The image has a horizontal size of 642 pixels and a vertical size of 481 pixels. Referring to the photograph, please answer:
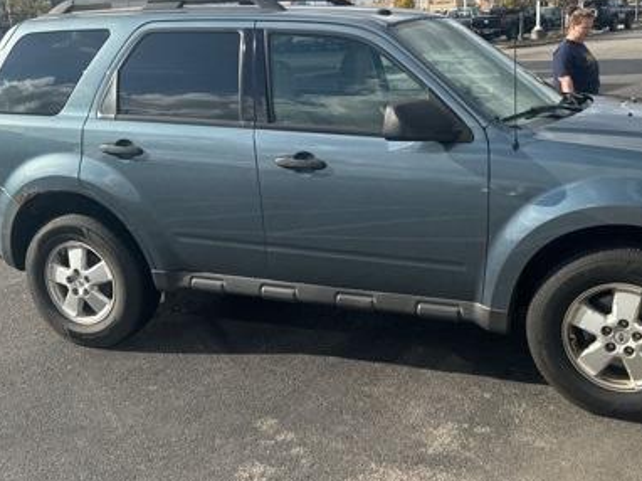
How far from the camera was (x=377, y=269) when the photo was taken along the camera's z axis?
12.7 ft

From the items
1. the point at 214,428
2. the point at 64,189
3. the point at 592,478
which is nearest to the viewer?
the point at 592,478

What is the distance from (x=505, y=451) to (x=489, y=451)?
0.06 metres

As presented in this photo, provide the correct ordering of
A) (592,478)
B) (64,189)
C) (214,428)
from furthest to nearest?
1. (64,189)
2. (214,428)
3. (592,478)

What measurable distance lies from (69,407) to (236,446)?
96cm

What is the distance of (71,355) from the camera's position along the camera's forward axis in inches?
182

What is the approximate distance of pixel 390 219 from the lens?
3.74 meters

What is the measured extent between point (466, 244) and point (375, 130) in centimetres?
69

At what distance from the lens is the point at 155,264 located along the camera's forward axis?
14.5 feet

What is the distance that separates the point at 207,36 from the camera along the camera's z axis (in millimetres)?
4171

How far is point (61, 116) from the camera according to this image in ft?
14.7

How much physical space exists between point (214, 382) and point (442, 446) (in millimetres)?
1299

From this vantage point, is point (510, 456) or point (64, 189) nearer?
point (510, 456)

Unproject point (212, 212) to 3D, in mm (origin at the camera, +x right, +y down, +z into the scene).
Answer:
(-556, -145, 4159)

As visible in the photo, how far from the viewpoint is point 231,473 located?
11.0 ft

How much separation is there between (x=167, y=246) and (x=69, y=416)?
3.20 feet

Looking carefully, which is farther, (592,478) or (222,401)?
(222,401)

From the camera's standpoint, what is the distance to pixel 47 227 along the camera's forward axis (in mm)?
4594

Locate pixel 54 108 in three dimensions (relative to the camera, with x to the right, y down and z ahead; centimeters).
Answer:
(-149, -74, 453)

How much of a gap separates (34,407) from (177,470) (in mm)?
1022

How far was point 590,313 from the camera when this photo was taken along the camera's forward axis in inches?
137

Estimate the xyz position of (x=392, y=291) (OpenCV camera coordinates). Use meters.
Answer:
(0.35, 0.25, 3.89)
